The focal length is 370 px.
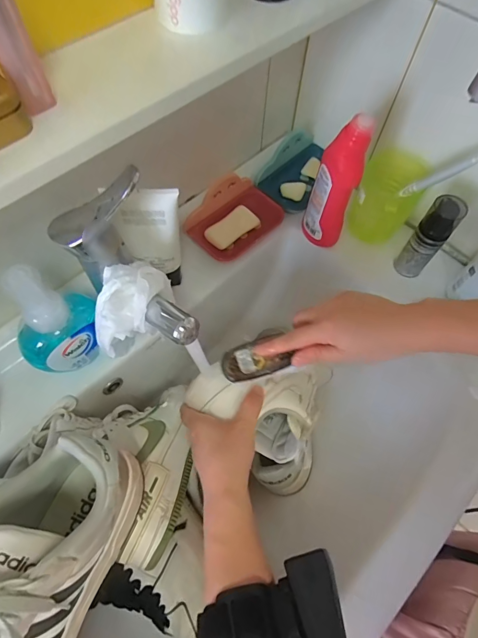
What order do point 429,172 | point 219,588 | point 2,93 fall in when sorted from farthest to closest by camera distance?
point 429,172
point 219,588
point 2,93

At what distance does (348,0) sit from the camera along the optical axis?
346 mm

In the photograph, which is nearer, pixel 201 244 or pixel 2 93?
pixel 2 93

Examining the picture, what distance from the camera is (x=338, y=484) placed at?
1.664ft

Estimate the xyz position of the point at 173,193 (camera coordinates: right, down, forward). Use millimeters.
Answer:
(-65, -124, 370)

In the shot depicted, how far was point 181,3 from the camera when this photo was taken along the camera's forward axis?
277 mm

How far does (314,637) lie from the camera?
0.796ft

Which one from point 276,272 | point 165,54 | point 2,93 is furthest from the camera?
point 276,272

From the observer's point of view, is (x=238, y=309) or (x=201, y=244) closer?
(x=201, y=244)

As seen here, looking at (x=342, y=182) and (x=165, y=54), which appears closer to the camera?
(x=165, y=54)

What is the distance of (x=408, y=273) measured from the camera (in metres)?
0.524

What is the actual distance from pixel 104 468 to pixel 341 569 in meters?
0.322

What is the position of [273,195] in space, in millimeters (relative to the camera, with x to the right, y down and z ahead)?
(53, -191, 584)

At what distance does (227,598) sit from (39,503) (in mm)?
174

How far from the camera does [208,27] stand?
11.47 inches

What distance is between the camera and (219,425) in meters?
0.349

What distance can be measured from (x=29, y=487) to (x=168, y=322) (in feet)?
0.574

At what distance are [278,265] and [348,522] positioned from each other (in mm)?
370

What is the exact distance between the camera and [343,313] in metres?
0.339

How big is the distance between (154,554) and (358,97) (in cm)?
61.5

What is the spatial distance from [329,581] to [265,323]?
1.315ft

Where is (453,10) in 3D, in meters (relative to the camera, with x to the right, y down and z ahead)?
(0.215, -0.309, 0.383)

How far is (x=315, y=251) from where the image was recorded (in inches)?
22.35
